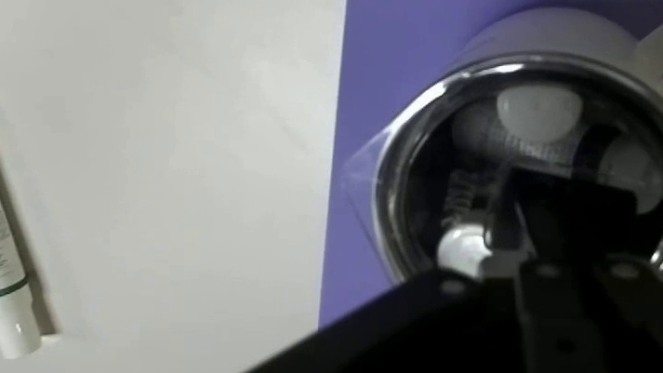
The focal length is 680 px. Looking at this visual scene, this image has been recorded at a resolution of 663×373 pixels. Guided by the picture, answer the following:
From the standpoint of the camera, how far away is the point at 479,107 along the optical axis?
6.64 inches

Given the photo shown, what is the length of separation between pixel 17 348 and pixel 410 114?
0.282 m

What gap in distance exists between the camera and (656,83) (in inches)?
6.11

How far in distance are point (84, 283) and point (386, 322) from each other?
28.5 cm

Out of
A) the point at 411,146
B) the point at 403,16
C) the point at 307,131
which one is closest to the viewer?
the point at 411,146

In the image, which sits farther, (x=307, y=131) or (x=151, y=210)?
(x=151, y=210)

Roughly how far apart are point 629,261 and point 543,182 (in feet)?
0.155

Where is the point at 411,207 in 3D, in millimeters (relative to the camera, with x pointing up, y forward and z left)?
(-6, 181, -21)

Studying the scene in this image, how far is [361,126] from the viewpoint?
0.280 m

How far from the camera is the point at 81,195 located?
13.46 inches

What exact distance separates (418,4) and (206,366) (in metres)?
0.212

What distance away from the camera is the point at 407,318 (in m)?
0.110

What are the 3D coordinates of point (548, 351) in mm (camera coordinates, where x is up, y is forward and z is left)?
(-23, 94, -30)

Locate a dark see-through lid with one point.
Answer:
[431, 186]

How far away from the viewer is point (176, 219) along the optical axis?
32.9cm

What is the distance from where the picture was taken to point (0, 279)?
0.356m

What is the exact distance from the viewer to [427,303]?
0.114 m

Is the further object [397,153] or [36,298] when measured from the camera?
[36,298]
